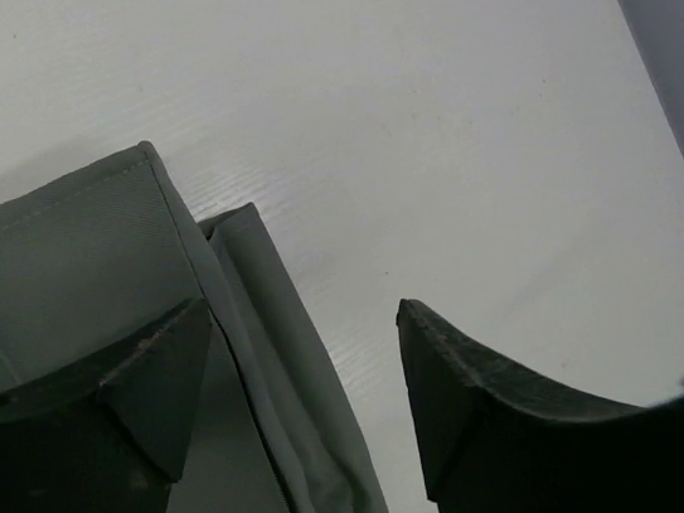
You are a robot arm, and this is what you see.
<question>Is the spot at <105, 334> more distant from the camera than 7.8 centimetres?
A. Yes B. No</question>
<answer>A</answer>
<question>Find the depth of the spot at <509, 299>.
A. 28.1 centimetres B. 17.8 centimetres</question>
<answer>A</answer>
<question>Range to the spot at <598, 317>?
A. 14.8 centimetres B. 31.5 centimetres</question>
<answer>B</answer>
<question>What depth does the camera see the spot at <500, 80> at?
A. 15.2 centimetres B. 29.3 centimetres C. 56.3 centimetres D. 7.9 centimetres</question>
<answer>B</answer>
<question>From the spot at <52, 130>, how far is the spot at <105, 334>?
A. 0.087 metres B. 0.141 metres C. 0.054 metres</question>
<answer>A</answer>
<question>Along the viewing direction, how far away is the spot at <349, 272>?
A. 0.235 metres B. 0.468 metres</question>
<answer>A</answer>
